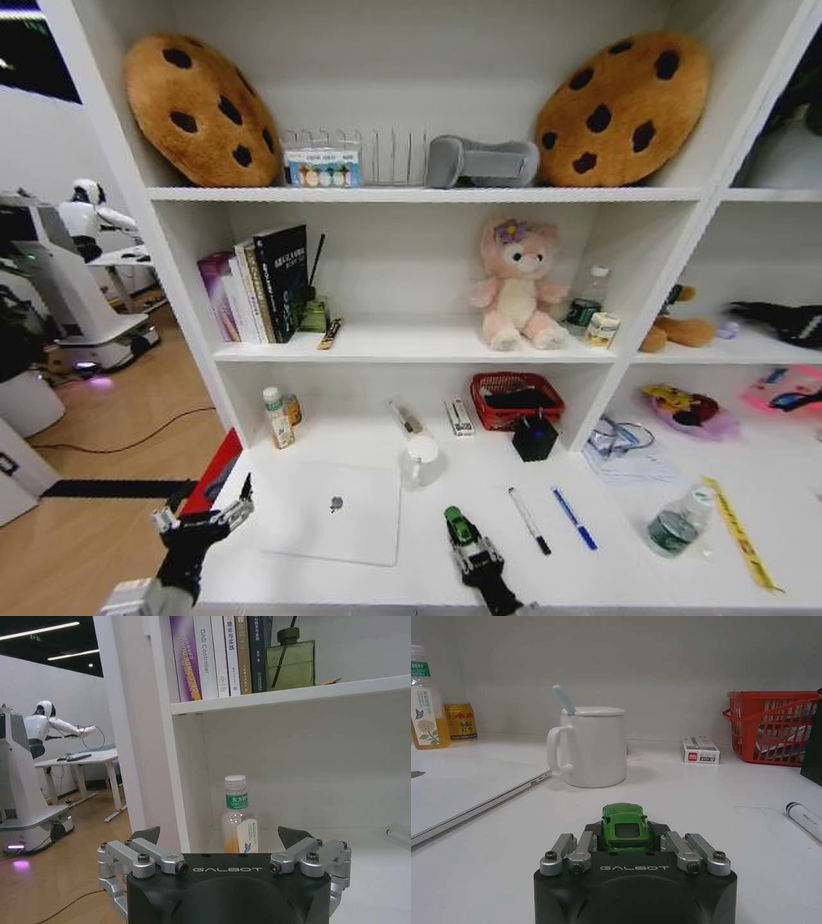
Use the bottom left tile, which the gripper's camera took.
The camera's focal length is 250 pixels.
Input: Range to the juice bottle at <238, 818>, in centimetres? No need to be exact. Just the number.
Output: 46
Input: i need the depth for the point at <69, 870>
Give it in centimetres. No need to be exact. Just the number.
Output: 201
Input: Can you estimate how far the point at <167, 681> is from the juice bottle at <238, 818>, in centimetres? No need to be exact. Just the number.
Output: 27
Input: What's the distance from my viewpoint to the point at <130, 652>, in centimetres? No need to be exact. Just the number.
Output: 66
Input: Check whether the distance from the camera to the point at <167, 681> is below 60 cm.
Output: Yes.
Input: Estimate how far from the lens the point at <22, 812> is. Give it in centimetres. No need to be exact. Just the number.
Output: 230
